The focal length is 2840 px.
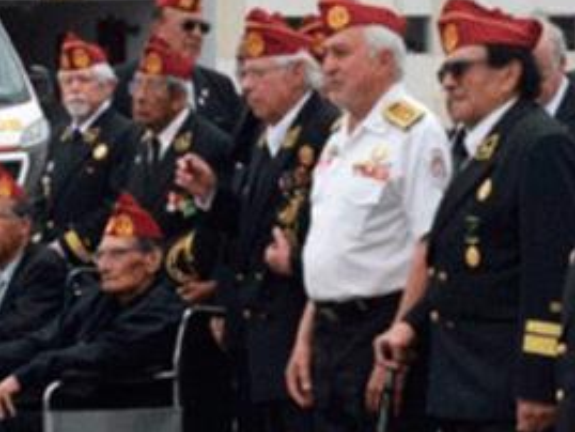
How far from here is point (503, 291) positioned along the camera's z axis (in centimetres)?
832

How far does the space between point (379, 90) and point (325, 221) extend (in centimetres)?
45

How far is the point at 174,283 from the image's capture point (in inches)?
416

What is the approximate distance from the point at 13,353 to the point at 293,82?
1536mm

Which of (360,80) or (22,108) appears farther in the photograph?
(22,108)

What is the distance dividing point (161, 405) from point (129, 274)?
0.50 metres

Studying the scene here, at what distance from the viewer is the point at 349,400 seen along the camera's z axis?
9.02 meters

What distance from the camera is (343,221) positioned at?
8964 millimetres

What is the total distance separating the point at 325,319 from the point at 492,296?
2.96ft

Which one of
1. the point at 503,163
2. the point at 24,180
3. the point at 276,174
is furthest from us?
the point at 24,180

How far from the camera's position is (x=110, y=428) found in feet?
33.2

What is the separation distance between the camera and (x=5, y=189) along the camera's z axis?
11.0 m

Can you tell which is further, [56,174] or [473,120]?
[56,174]

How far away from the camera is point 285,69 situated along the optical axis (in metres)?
9.89

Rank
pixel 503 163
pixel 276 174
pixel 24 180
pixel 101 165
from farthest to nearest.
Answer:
pixel 24 180
pixel 101 165
pixel 276 174
pixel 503 163

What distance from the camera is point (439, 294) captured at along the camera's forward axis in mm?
8430

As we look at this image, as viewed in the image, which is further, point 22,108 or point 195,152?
point 22,108

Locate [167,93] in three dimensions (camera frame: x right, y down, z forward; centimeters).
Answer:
(-47, -48, 1116)

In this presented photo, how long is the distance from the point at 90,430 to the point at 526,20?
2.40m

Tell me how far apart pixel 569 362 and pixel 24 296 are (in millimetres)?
3821

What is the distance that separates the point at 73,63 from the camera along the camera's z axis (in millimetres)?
13101

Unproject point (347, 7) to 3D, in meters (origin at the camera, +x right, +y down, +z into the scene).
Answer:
(0.19, -0.67, 9.16)

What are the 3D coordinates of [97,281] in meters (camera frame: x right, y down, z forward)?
(-0.72, 0.25, 10.78)
